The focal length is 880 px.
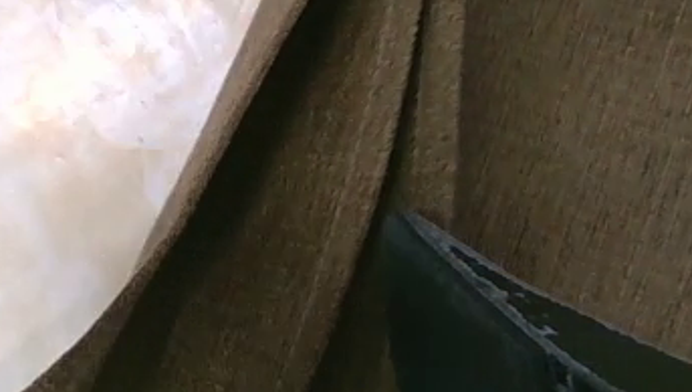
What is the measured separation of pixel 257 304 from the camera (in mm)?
178

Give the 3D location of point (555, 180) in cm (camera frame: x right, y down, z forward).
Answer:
(4.4, -0.4, 19.8)

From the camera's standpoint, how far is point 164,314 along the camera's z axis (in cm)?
18.0

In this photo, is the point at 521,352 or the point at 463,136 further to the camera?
the point at 463,136

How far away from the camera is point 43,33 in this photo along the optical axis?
0.22 metres

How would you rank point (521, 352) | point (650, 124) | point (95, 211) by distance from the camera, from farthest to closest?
point (95, 211)
point (650, 124)
point (521, 352)

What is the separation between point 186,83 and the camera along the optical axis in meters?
0.22

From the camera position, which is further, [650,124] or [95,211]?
[95,211]

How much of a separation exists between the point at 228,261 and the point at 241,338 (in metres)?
0.01

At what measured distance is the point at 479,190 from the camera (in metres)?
0.20

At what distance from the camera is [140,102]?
0.22 m

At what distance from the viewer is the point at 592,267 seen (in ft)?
0.64

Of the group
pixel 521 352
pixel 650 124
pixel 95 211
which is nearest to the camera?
pixel 521 352

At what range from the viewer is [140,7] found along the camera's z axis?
22.2 cm

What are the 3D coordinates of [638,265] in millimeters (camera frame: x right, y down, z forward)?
(59, 14, 195)

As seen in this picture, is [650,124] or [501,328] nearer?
[501,328]

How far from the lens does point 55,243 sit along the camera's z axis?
0.22 m

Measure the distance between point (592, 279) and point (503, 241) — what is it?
0.02 m

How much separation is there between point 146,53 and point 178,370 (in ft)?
0.28

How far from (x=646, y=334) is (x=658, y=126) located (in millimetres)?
43

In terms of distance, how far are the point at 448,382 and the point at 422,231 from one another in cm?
2.8

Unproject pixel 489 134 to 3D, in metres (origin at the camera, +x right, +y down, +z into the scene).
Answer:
(0.031, -0.014, 0.200)

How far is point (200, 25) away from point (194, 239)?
66 mm
